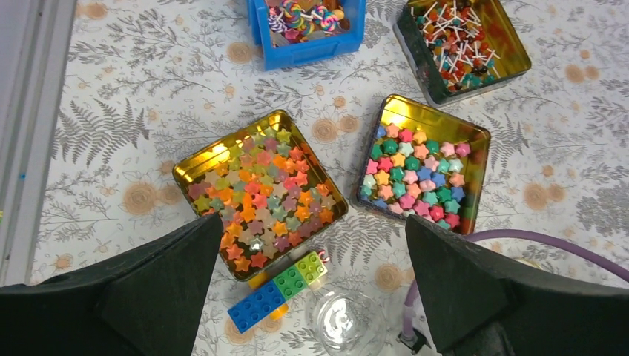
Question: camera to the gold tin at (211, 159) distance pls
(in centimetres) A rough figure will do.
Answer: around 45 centimeters

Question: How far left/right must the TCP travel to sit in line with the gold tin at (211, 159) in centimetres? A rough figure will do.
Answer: 15 centimeters to the left

